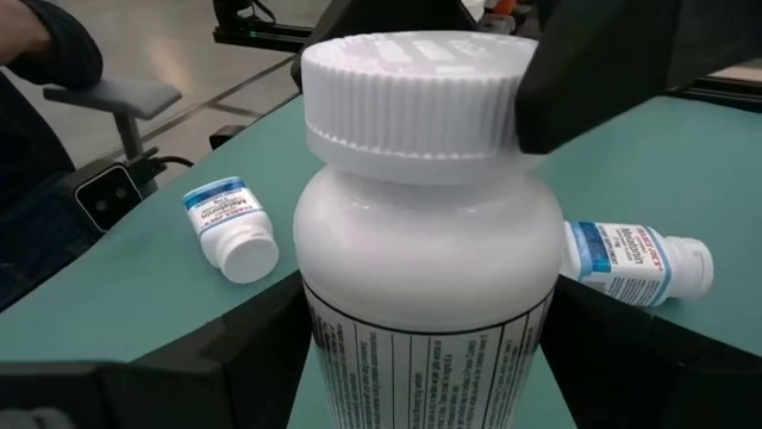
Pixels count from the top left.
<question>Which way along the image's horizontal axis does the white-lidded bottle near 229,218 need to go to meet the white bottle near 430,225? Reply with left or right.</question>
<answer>right</answer>
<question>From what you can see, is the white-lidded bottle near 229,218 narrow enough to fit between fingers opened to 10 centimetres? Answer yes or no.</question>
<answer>yes</answer>
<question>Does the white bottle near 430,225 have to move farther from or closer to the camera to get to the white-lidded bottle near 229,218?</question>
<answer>farther</answer>
